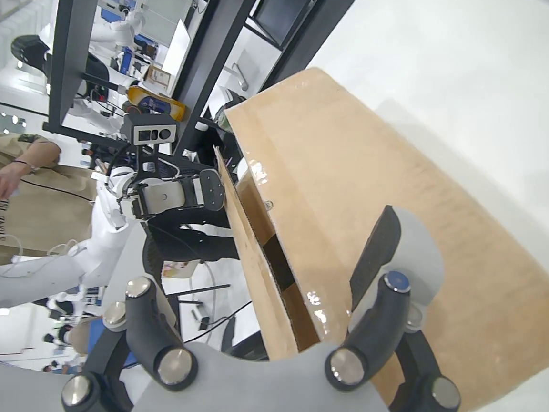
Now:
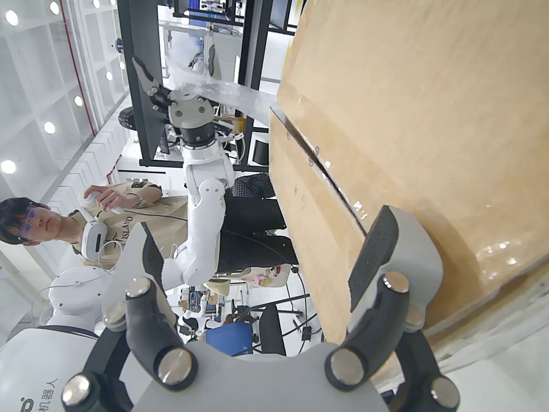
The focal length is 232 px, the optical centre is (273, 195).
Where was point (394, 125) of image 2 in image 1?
hidden
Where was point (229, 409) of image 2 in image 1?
on the gripper
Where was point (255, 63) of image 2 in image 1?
[218, 57]
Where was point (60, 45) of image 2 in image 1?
out of view
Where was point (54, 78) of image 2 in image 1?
out of view
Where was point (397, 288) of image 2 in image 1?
on the gripper
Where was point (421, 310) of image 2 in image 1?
on the gripper
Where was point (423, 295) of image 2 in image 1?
on the gripper
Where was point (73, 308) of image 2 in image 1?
out of view
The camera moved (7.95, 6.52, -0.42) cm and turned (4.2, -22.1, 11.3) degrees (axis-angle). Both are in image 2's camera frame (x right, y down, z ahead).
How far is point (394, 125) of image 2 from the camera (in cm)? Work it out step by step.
Same point in image 1: hidden, so can't triangulate
Depth by eye ≈ 11.2 cm
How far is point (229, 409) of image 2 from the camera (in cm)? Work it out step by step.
Same point in image 1: it moves with the camera, so can't triangulate
Depth by eye ≈ 4.8 cm
